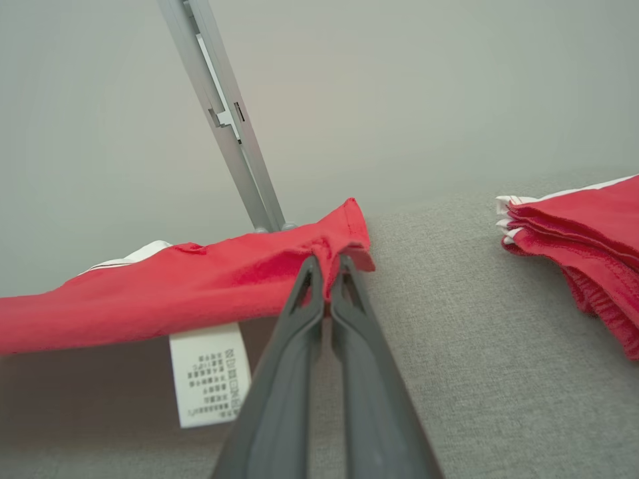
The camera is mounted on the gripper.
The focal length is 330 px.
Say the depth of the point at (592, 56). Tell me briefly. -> Seen from the camera, the point at (592, 56) lies at a depth of 0.553 m.
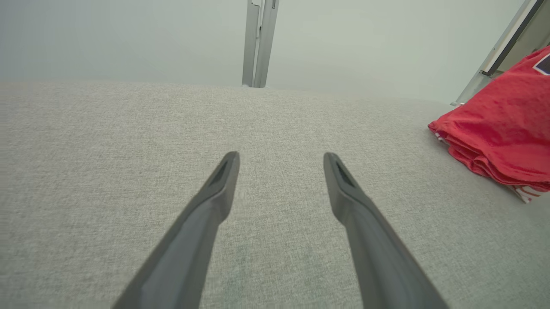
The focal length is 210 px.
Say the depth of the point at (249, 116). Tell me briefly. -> Seen from the camera, the point at (249, 116) lies at a depth of 0.285 m.
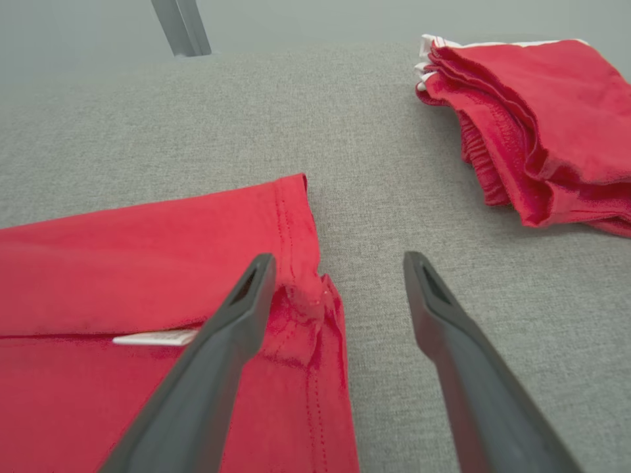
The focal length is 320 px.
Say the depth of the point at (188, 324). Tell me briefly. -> Seen from the camera, the point at (188, 324) lies at a depth of 0.152 m.
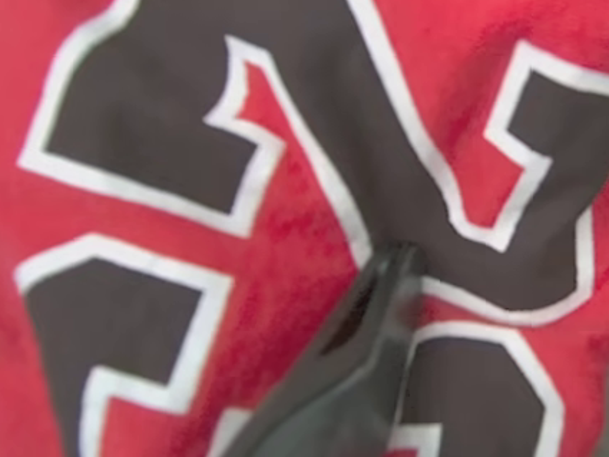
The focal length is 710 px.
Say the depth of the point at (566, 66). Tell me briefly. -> Seen from the camera, the point at (566, 66) lies at a depth of 0.081 m.
